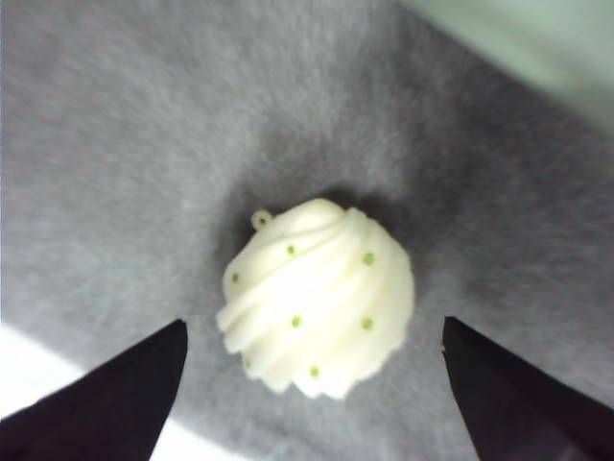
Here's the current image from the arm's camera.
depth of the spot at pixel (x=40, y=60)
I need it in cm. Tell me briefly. In camera coordinates, the spot at pixel (x=40, y=60) has a depth of 13 cm.
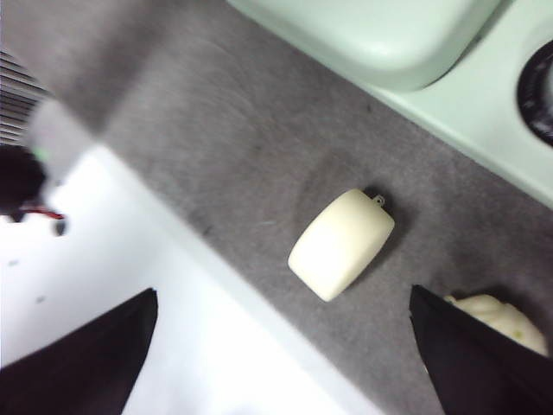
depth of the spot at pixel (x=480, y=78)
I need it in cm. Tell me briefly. In camera coordinates, the spot at pixel (x=480, y=78) has a depth of 17 cm.
